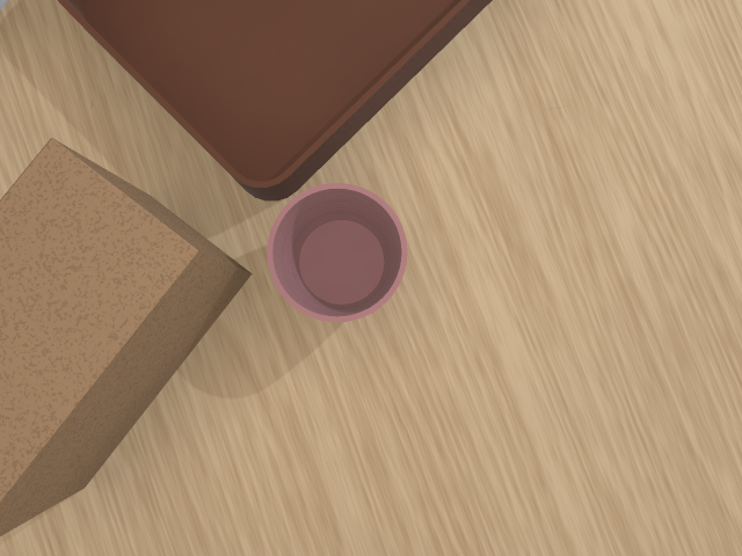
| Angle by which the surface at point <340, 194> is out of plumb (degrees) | 6° |
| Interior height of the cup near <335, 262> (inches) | 1.5 inches |
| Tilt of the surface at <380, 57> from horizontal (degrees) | 0° |
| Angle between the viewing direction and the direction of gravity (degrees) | 4° |
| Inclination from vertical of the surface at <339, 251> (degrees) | 90° |
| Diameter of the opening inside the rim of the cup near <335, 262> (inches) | 2.0 inches |
